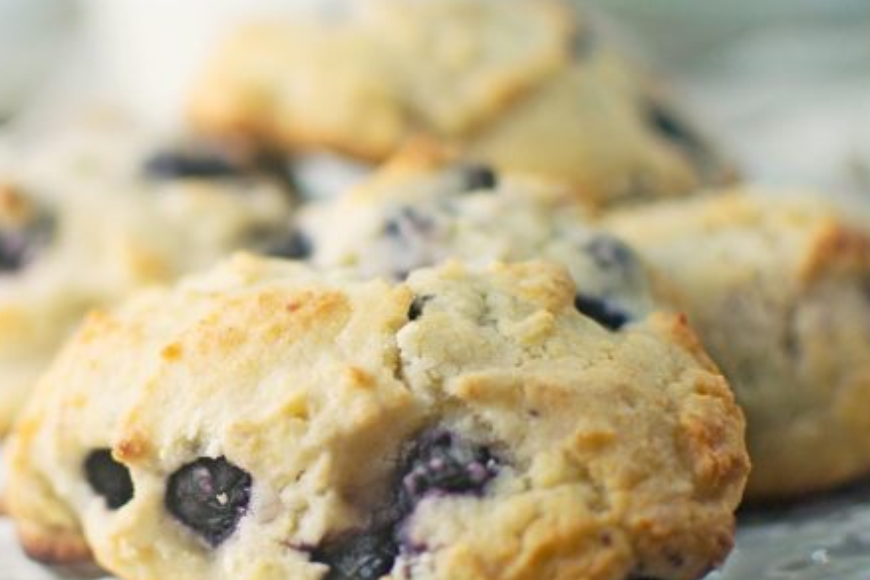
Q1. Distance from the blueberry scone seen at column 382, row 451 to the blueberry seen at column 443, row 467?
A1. 7 millimeters

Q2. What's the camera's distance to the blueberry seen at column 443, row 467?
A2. 249 millimeters

